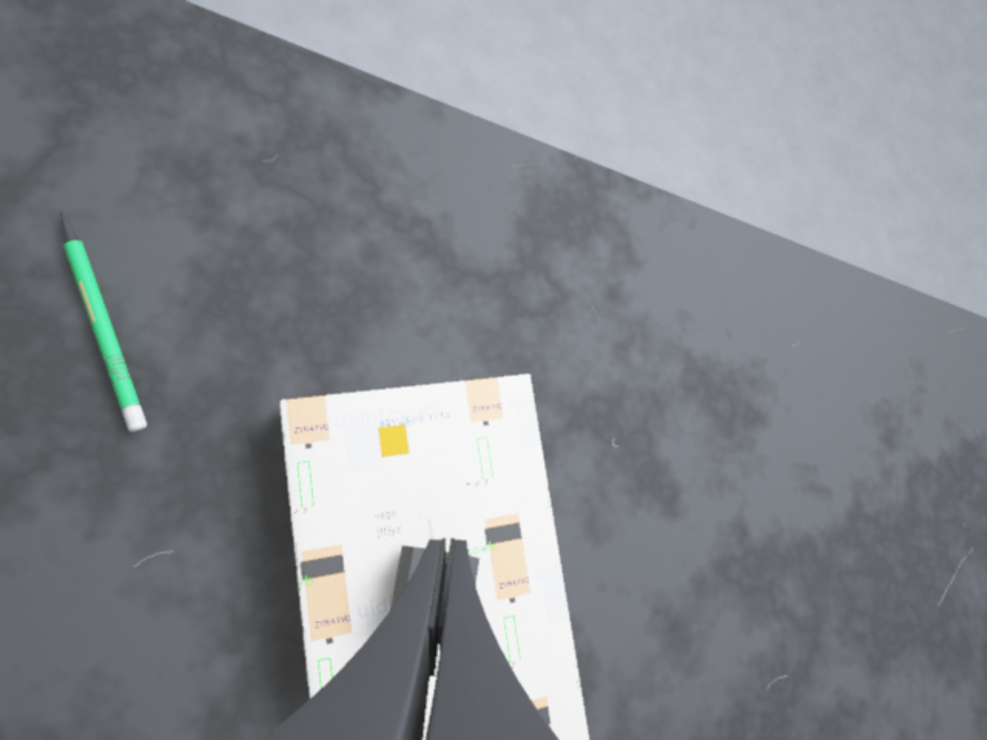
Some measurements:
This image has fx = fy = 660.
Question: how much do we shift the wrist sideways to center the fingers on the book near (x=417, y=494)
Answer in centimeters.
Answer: left 2.9

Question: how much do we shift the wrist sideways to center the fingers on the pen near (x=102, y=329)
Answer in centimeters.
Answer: left 17.9

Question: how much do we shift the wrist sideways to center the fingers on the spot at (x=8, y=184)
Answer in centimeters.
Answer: left 23.0

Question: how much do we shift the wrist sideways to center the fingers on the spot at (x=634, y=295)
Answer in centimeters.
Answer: right 9.6

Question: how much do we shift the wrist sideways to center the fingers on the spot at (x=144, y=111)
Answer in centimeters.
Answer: left 17.8

